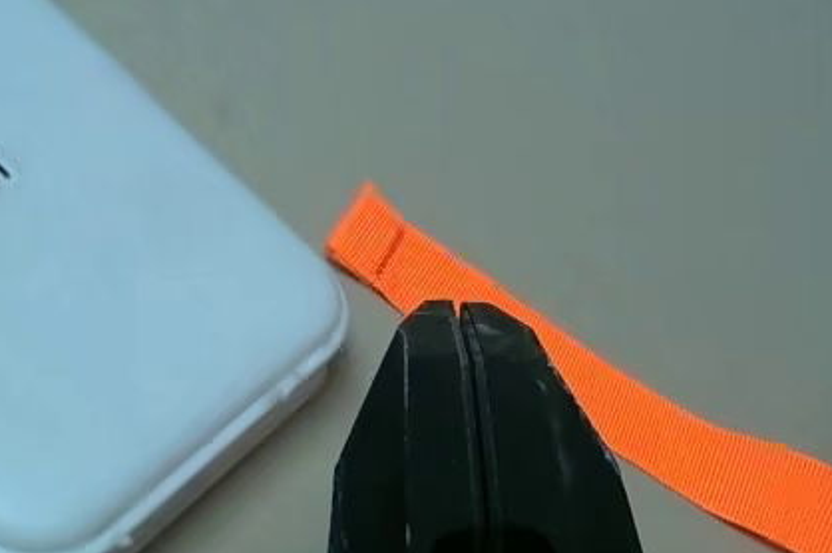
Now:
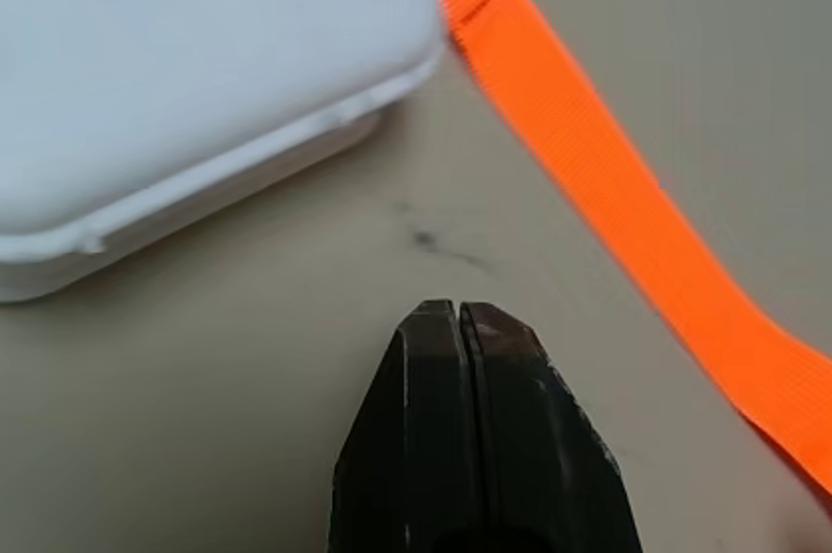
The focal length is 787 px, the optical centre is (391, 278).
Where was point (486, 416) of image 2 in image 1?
on the gripper
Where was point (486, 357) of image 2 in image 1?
on the gripper
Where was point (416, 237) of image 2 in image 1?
hidden
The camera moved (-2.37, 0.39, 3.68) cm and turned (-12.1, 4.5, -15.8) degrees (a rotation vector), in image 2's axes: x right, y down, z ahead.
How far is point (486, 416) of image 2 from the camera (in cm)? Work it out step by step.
In image 1: it moves with the camera, so can't triangulate
Depth by eye: about 8.6 cm
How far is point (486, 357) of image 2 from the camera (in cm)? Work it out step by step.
In image 1: it moves with the camera, so can't triangulate
Depth by eye: about 9.6 cm
